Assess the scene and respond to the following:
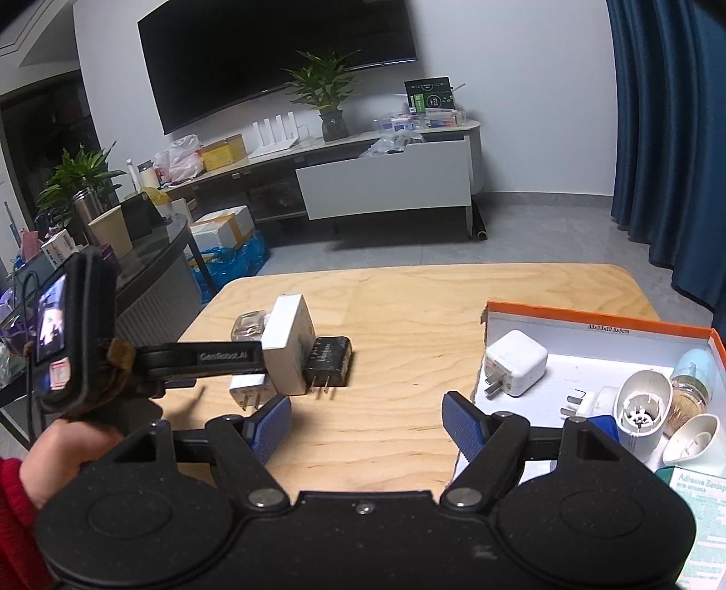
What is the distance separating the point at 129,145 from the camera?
1.605 metres

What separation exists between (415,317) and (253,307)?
22.1 centimetres

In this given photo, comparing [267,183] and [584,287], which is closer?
[584,287]

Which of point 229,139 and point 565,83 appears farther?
point 229,139

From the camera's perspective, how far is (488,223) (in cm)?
141.2

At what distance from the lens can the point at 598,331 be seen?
0.238 meters

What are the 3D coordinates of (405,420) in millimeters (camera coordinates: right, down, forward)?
(30, 78, 259)

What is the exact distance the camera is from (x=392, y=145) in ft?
3.533

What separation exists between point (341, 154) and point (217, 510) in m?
1.339

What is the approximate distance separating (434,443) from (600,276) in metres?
0.308

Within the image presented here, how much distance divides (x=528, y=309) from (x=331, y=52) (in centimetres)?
148.4

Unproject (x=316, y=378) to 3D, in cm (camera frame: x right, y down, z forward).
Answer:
(-4.6, 5.1, 29.7)

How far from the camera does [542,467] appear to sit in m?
0.189

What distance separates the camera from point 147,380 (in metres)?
0.168

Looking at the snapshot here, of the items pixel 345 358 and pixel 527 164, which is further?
pixel 527 164

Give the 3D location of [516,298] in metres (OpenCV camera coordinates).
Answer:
(0.164, -0.025, 0.350)

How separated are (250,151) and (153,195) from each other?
56.0 centimetres

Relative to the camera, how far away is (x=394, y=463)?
0.753 ft

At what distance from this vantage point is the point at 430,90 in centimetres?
117.5

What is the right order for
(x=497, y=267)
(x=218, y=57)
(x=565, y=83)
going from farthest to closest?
1. (x=218, y=57)
2. (x=565, y=83)
3. (x=497, y=267)

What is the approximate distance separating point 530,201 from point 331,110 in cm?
105.5

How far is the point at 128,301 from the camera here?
46.9 cm

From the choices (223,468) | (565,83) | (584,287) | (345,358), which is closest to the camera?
(223,468)
